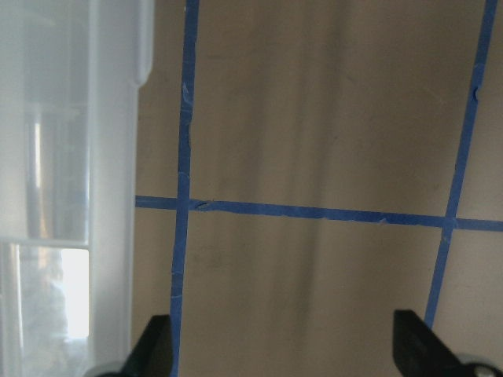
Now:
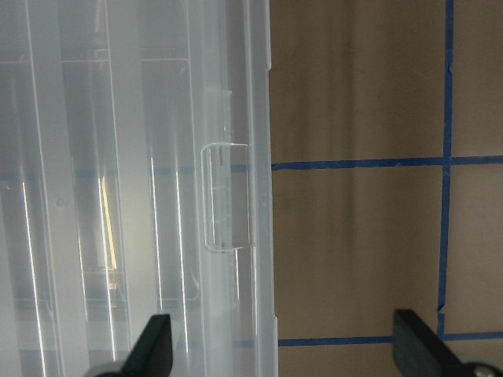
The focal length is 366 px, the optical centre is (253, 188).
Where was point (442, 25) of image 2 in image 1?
[476, 26]
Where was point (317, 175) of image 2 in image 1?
[265, 224]
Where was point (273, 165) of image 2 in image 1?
[203, 202]
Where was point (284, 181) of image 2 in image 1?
[215, 227]
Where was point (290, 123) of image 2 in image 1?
[234, 143]
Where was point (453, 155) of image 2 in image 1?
[458, 215]
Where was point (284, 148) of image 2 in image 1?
[221, 179]
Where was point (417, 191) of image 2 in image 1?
[403, 259]
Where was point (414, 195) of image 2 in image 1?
[398, 265]
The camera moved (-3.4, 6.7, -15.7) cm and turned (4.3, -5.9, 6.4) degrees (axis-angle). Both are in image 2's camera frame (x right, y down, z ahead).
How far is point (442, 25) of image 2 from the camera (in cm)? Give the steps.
Same point in image 1: (476, 26)
Lens distortion: small
Corrected for the turn = (476, 26) rotated by (-4.3, 5.9, -6.4) degrees = (503, 22)
Disparity in x = 503 − 442 = 61 px
Pixels from centre = 503 − 253 = 250 px
Depth = (focal length × move right − pixels from centre × move ahead) ÷ disparity = (366 × (-3.4) − 250 × (-15.7)) ÷ 61 = (-1244.4 − (-3925)) ÷ 61 = 2680.6 ÷ 61 = 43.9 cm
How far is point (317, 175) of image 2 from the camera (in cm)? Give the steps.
Same point in image 1: (265, 224)
Lens distortion: small
Corrected for the turn = (265, 224) rotated by (-4.3, 5.9, -6.4) degrees = (309, 249)
Disparity in y = 249 − 175 = 74 px
Pixels from centre = 249 − 188 = 61 px
Depth = (focal length × move down − pixels from centre × move ahead) ÷ disparity = (366 × 6.7 − 61 × (-15.7)) ÷ 74 = (2452.2 − (-957.7)) ÷ 74 = 3409.9 ÷ 74 = 46.1 cm
